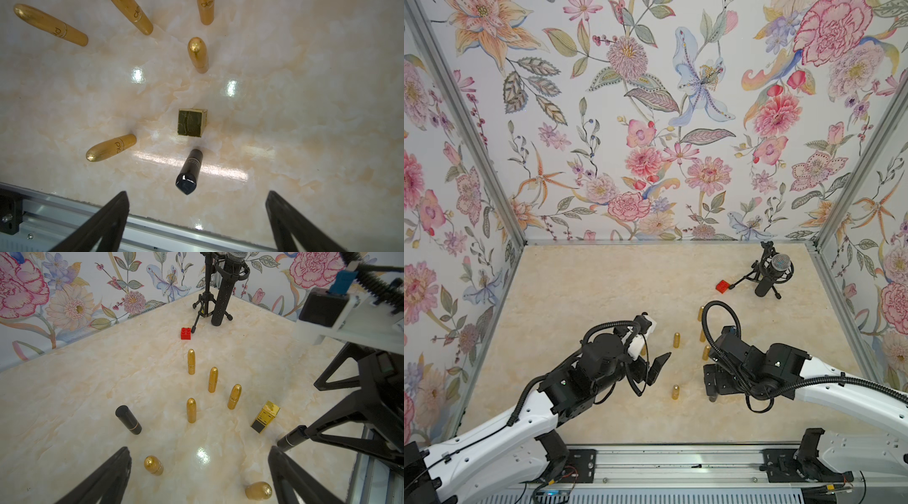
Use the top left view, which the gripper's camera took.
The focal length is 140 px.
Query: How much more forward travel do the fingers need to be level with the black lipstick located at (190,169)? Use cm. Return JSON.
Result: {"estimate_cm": 4.6}
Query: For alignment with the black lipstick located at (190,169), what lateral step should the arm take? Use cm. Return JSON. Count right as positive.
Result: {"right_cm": -0.8}
